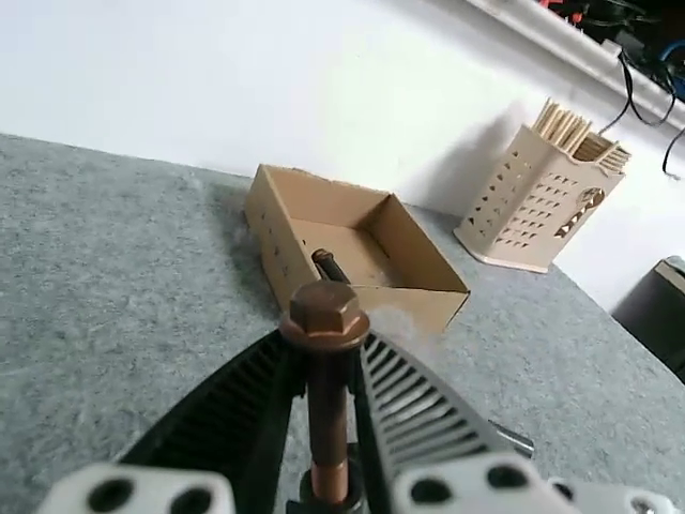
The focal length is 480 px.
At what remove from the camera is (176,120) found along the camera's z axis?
0.434 meters

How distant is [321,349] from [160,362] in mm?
198

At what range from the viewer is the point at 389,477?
0.249ft

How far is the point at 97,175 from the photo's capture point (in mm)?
389

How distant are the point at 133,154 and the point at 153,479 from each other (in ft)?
1.367

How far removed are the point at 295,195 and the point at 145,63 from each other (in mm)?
164

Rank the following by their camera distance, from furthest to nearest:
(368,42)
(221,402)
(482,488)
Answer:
1. (368,42)
2. (221,402)
3. (482,488)

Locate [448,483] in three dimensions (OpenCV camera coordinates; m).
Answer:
(0.016, 0.034, 0.072)

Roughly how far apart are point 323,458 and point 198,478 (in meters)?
0.053

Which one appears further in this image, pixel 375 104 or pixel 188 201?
pixel 375 104

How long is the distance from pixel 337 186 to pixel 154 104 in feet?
0.578

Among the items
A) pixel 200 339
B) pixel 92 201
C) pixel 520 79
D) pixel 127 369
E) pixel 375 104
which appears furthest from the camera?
pixel 520 79

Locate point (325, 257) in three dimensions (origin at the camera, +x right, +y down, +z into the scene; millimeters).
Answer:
(-15, 2, 404)

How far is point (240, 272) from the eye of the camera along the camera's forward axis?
371mm

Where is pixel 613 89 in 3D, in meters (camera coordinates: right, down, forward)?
(0.345, -0.211, 0.620)

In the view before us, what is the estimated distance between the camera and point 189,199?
41.8 centimetres

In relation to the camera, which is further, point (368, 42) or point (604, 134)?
point (604, 134)

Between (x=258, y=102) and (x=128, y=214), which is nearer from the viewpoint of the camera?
(x=128, y=214)

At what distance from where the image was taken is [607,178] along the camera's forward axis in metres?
0.567

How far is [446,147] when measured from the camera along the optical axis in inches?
23.22

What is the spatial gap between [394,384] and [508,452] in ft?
0.085

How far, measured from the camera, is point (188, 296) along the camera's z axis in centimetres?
32.7

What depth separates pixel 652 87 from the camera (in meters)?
0.630
